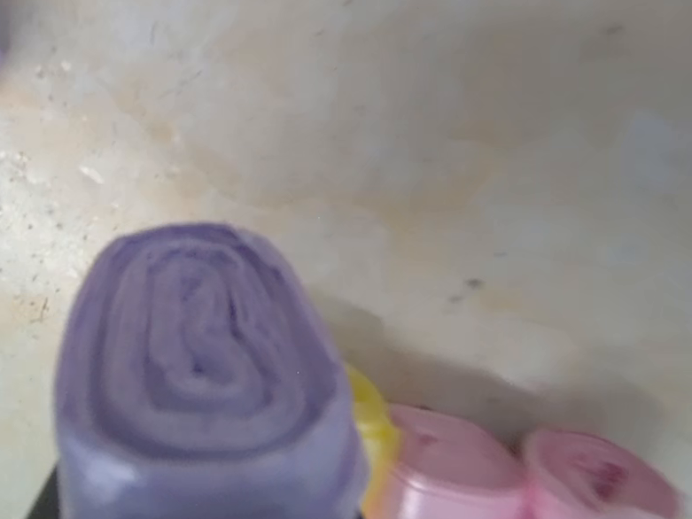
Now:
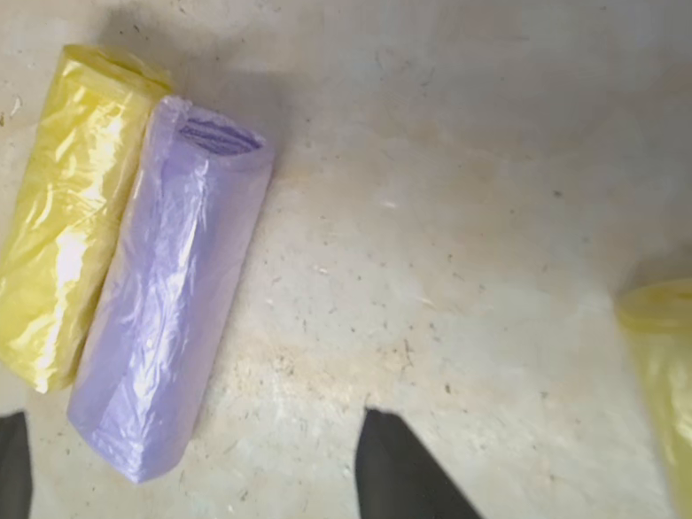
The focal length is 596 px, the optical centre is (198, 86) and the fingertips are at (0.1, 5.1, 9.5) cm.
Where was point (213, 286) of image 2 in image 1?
out of view
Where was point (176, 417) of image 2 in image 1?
out of view
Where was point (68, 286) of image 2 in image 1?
out of view
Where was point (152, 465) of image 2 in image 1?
out of view
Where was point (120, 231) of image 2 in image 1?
out of view
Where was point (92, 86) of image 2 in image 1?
out of view
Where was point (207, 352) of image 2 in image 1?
out of view
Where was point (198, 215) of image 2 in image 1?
out of view
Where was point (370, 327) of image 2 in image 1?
[19, 274]
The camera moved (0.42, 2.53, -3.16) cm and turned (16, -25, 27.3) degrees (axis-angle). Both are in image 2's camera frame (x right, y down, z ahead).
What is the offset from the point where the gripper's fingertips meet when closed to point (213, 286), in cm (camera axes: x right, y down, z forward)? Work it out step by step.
Match in image 1: out of view, so can't triangulate
Depth ≈ 16.9 cm
Right of the camera ≈ 0.4 cm
Down from the camera ≈ 5.3 cm
From the fingertips = (right, down, depth) - fingertips = (0.4, 5.3, 16.9) - (0.1, 5.1, 9.5) = (0.3, 0.2, 7.4) cm
Between the fingers? no
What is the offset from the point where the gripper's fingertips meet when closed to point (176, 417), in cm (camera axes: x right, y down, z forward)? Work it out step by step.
Match in image 1: out of view, so can't triangulate
Depth ≈ 17.7 cm
Right of the camera ≈ -0.7 cm
Down from the camera ≈ 9.1 cm
From the fingertips = (right, down, depth) - fingertips = (-0.7, 9.1, 17.7) - (0.1, 5.1, 9.5) = (-0.8, 4.0, 8.2) cm
Between the fingers? no
